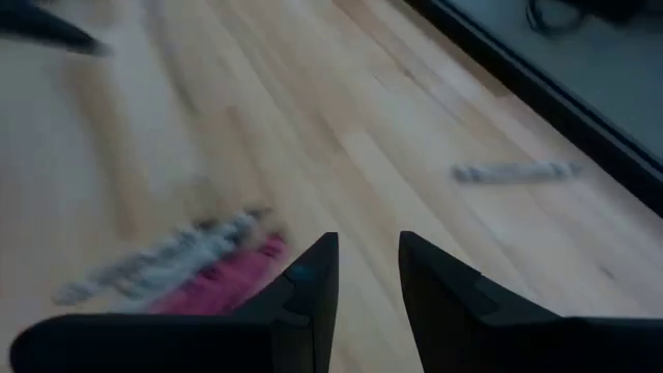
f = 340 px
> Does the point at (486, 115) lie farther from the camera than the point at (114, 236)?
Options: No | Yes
Yes
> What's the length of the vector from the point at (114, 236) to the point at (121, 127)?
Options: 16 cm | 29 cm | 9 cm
9 cm
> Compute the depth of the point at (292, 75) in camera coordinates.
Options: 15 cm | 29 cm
29 cm
